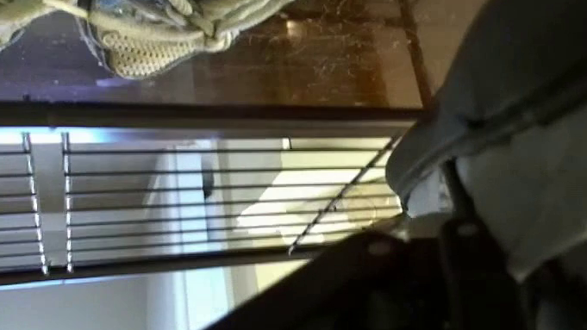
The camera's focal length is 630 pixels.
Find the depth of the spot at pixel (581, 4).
Roughly 10.3 centimeters from the viewpoint.
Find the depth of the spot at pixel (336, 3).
Roughly 49.8 centimeters from the viewpoint.
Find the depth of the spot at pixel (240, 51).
Roughly 54.5 centimeters from the viewpoint.
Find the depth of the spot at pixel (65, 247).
Roughly 50.0 centimeters from the viewpoint.
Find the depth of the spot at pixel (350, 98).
Roughly 65.7 centimeters from the viewpoint.
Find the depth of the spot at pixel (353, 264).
Roughly 11.4 centimeters from the viewpoint.
